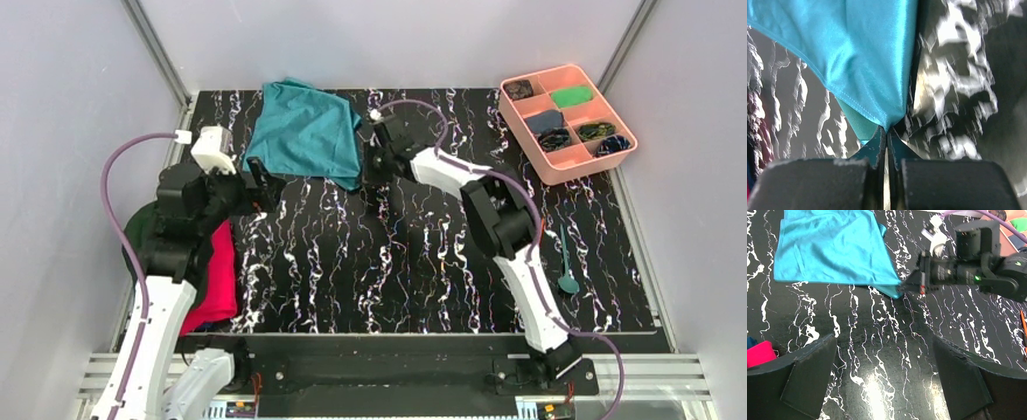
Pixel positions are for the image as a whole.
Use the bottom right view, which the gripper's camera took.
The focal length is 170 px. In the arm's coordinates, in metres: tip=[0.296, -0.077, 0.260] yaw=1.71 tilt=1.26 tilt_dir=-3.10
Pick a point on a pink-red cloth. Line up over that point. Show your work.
Pink-red cloth: at (758, 351)
Where the gripper would land: (853, 366)
Offset right in the picture: about -0.172 m
Offset up in the picture: about 0.014 m
Picture right, in the arm's axes = (cos(yaw), sin(yaw)) = (cos(1.71), sin(1.71)) = (-0.139, 0.990)
Picture up, in the arm's axes = (-sin(yaw), cos(yaw)) = (-0.990, -0.139)
Move = offset right * picture right + offset up * picture up = -0.172 * (-0.139, 0.990) + 0.014 * (-0.990, -0.139) = (0.010, -0.172) m
Goal = tip + move = (0.296, -0.077) + (0.010, -0.172) = (0.306, -0.249) m
Distance to move = sqrt(0.010^2 + (-0.172)^2) = 0.172 m
Lined up before moving (within 0.02 m)? 0.172 >= 0.02, so no
